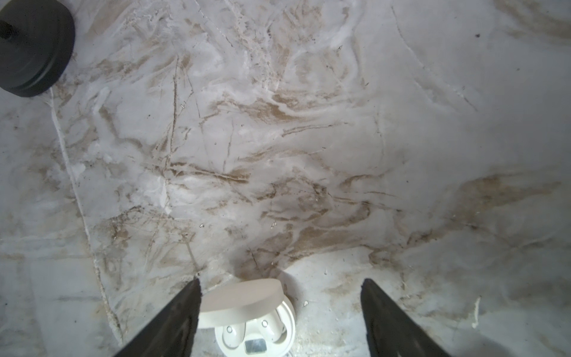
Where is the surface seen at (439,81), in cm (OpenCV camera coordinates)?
(11.9, -6.6, 15.0)

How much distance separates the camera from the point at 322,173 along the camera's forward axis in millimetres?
160

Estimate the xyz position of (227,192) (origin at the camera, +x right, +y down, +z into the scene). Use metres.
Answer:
(-0.046, 0.014, 0.174)

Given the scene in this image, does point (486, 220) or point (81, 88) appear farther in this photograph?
point (81, 88)

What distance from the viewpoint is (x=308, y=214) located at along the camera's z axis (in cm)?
15.9

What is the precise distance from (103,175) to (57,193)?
0.196 feet

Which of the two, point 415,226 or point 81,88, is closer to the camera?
point 415,226

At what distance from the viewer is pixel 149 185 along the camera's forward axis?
0.625 feet

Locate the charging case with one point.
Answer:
[250,318]

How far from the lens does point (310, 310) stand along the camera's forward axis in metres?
0.15

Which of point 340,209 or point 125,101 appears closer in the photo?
point 340,209

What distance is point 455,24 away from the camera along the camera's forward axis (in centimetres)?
15.2

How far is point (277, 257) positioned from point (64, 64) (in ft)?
1.02

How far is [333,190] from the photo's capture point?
0.16m

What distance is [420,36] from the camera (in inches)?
6.16

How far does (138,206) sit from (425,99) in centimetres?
26.1

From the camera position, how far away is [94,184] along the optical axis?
20.4cm

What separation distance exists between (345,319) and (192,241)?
13.5 cm
